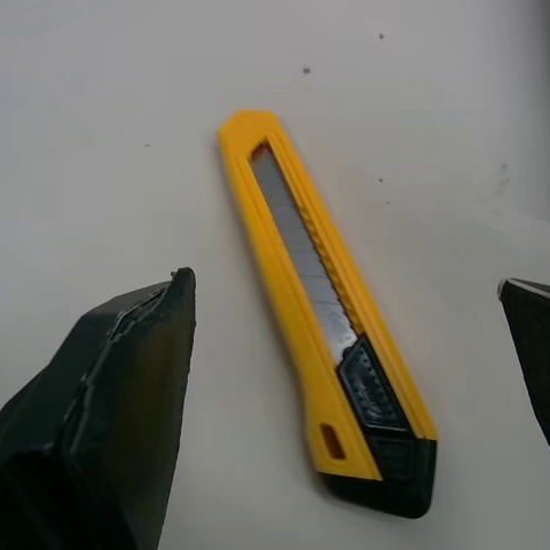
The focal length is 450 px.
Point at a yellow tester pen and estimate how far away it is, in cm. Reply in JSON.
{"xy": [370, 432], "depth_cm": 13.0}
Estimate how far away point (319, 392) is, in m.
0.136
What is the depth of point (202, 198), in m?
0.169
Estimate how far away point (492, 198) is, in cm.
16.5
